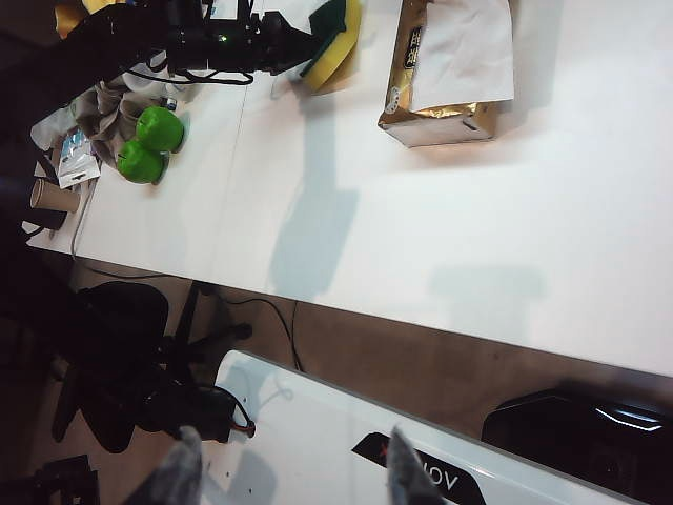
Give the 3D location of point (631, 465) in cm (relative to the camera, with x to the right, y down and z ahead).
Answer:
(51.6, 38.3, 85.4)

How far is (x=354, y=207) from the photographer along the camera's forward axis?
1.775ft

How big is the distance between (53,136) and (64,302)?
3.615ft

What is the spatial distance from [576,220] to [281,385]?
1.241 feet

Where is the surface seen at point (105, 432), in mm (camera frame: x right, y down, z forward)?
(-800, 615, 1624)

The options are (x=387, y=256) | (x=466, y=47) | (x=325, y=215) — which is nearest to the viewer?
(x=466, y=47)

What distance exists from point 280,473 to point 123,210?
2.438 ft

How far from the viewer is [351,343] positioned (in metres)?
1.53

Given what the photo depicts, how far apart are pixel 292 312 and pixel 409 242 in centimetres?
133.9

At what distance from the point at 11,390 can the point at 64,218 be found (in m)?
2.45

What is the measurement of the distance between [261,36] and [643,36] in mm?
384

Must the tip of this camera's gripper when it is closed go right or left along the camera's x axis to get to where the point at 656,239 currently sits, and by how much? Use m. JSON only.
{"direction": "right", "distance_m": 0.223}

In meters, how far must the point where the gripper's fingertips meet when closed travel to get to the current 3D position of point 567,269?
0.33

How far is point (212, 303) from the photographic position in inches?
85.81

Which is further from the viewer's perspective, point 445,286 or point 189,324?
point 189,324

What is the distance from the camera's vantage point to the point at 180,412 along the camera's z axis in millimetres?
552

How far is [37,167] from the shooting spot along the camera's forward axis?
4.592 ft

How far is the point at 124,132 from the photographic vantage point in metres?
0.96

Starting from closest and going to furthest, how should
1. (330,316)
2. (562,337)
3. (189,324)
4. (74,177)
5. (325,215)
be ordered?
(562,337) → (325,215) → (74,177) → (330,316) → (189,324)

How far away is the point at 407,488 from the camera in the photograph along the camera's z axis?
0.08 m

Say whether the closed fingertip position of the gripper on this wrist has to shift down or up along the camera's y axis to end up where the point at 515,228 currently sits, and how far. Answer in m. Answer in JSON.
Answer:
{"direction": "up", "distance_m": 0.056}

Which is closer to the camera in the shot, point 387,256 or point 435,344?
point 387,256

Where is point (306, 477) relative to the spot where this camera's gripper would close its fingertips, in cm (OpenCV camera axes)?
(-3.0, 20.6, 42.1)

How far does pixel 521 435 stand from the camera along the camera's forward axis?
102.2 centimetres

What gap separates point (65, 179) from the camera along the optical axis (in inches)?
51.87

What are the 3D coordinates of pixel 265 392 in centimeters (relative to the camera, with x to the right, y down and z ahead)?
(-9.6, 17.6, 59.5)
